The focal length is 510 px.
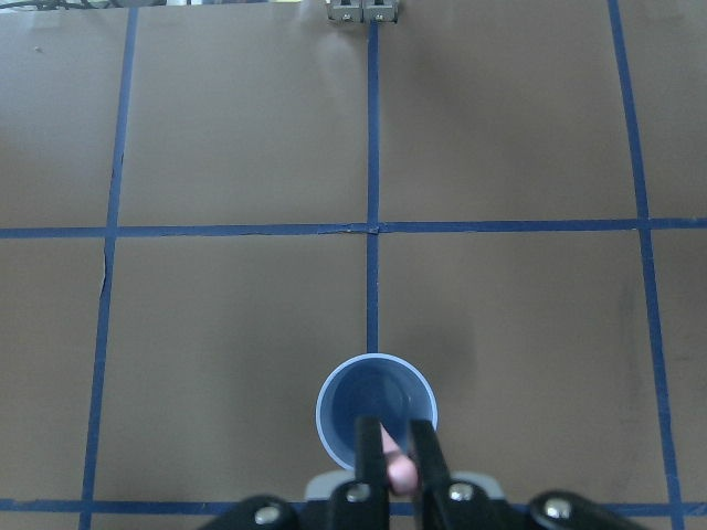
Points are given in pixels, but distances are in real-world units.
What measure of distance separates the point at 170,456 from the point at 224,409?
6.0cm

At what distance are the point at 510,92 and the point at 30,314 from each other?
492 mm

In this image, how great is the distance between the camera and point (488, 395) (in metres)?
0.432

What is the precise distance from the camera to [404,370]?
35.3cm

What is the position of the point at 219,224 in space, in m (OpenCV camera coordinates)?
(-0.130, -0.034, 0.473)

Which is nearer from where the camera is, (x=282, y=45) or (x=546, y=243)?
(x=546, y=243)

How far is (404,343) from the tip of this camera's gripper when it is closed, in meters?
0.286

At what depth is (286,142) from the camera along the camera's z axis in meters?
0.486

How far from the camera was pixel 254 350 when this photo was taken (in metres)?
0.449

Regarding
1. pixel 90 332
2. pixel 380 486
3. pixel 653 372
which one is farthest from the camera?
pixel 90 332

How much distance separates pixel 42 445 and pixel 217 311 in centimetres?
18.8

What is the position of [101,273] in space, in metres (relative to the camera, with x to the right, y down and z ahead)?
(-0.238, 0.011, 0.469)

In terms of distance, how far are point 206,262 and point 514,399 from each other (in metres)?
0.296

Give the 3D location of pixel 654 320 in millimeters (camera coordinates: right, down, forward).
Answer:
(253, 51, 438)

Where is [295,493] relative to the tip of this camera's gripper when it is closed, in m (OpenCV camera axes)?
(-0.064, 0.132, 0.264)

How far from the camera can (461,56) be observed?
496mm

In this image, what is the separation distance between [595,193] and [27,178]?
536 millimetres

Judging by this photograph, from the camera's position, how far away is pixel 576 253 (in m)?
0.452

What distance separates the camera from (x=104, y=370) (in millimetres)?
451

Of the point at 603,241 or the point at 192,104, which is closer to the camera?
the point at 603,241

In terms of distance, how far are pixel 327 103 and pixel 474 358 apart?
0.274 metres

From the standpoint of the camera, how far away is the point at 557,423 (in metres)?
0.425

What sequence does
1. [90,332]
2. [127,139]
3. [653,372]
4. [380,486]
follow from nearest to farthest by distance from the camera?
[380,486]
[653,372]
[90,332]
[127,139]

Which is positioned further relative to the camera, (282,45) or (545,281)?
(282,45)

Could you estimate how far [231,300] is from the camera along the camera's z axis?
1.503 ft

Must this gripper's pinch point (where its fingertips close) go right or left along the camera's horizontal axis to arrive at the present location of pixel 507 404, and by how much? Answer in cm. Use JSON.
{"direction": "right", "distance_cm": 11.3}

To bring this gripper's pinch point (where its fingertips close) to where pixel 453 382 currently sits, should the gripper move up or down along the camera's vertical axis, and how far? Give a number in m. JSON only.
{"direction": "down", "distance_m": 0.043}
